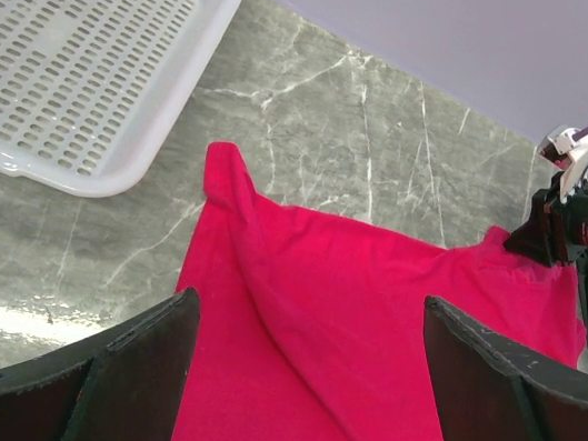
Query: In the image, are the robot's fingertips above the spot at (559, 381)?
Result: Yes.
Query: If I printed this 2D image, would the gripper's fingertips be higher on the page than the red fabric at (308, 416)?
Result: Yes.
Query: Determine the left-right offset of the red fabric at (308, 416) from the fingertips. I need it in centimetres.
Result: Something like 1.3cm left.
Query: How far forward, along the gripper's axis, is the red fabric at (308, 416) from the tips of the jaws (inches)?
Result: 2.3in or so.
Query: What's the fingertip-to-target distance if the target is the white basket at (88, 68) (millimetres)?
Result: Around 378mm, I'd say.
